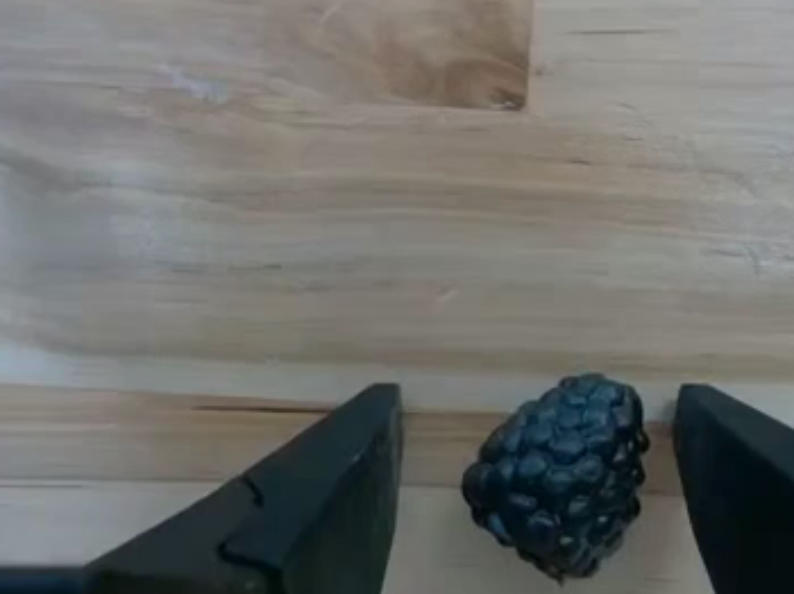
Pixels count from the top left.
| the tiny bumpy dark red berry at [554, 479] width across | 2 cm |
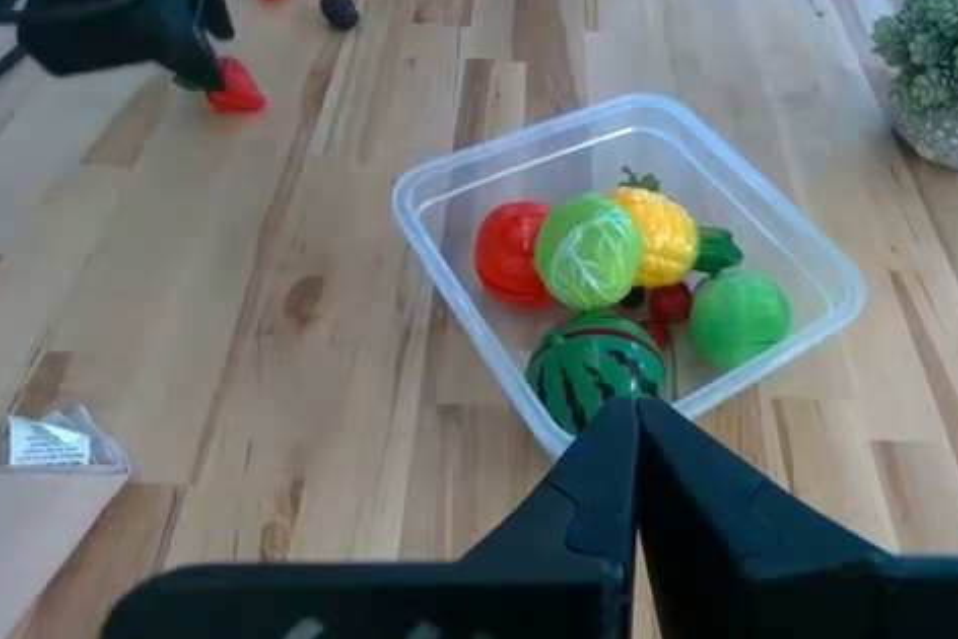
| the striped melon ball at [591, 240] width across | 5 cm |
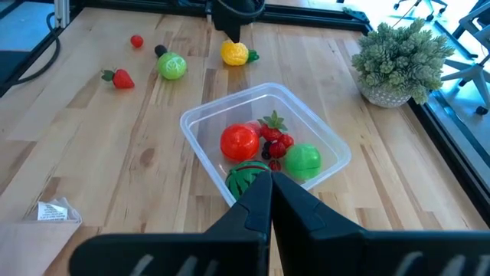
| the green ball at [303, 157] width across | 5 cm |
